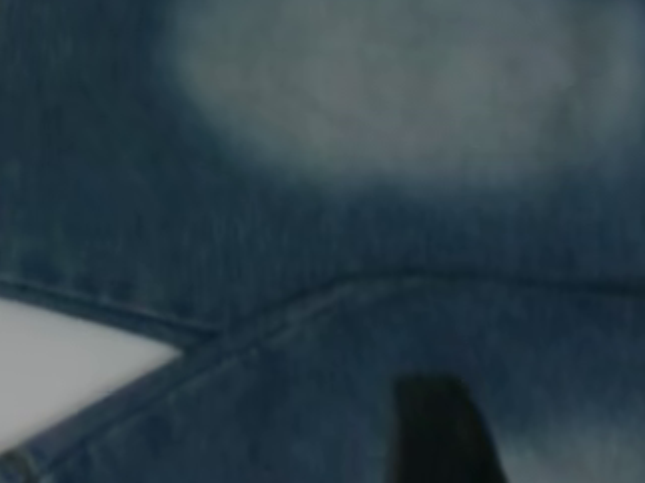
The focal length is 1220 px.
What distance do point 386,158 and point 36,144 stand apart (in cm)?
10.6

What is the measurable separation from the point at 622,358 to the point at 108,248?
0.492ft

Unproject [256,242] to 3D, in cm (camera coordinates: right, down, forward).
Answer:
(-1.9, 0.0, 35.6)

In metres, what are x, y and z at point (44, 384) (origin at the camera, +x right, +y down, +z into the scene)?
(-0.077, 0.040, 0.337)

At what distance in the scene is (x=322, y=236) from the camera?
0.360m

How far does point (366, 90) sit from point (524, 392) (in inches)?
4.10

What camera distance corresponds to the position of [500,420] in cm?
34.8

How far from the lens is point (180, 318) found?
34.6 centimetres

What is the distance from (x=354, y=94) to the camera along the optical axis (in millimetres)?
383

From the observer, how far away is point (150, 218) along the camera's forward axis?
1.163ft

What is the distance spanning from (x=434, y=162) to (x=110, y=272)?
10.5 centimetres

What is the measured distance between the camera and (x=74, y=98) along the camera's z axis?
0.367 meters

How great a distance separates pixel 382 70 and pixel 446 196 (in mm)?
47

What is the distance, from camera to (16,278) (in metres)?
0.343

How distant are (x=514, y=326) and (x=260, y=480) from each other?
0.283 feet

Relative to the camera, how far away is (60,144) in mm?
360

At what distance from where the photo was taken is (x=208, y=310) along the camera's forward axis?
34.7 centimetres

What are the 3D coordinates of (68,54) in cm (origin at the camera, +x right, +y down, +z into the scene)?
(-7.8, -5.8, 37.2)
